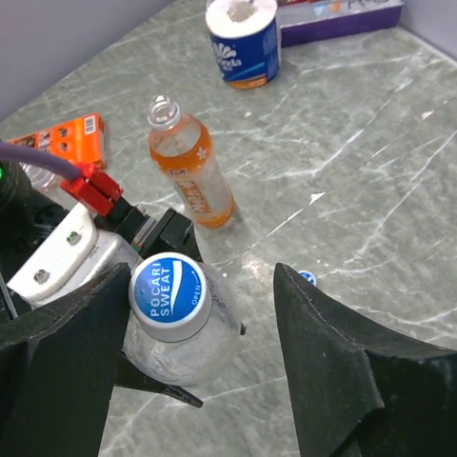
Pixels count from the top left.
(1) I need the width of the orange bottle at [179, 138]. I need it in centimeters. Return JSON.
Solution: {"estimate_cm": 5}
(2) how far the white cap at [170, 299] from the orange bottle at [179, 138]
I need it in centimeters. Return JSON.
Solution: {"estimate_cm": 25}
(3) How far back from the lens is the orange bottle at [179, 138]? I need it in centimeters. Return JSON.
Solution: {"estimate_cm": 36}
